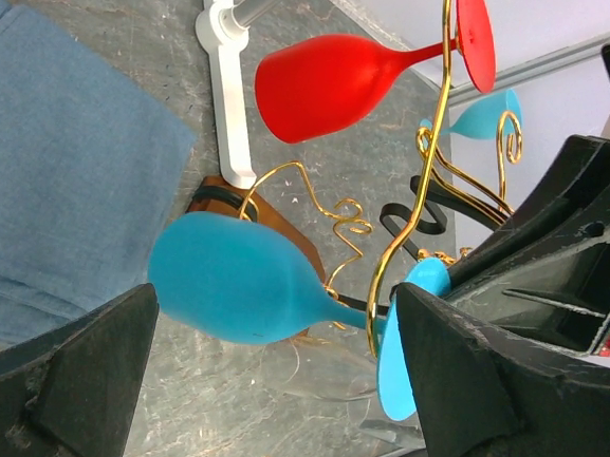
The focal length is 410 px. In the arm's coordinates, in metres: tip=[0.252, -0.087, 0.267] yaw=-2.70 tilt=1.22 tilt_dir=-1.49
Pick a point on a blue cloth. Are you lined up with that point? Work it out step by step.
Blue cloth: pixel (60, 163)
Where the gripper would land if lowered straight down: (71, 304)
Offset right in the image ~ -0.014 m
Offset up in the image ~ 0.113 m
Image right, in the arm's axes = (cos(yaw), sin(yaw)) = (cos(-2.70), sin(-2.70)) = (-0.904, -0.427)
Image up, in the arm's axes = (-sin(yaw), cos(yaw)) = (0.427, -0.904)
Move = offset right * image right + offset up * image up = -0.014 * (-0.904, -0.427) + 0.113 * (0.427, -0.904) = (0.061, -0.096) m
New position = tip + move = (0.252, -0.087) + (0.061, -0.096) = (0.313, -0.183) m
Length of the move = sqrt(0.061**2 + (-0.096)**2) = 0.114 m
Lined up (within 0.02 m)? 0.114 >= 0.02, so no
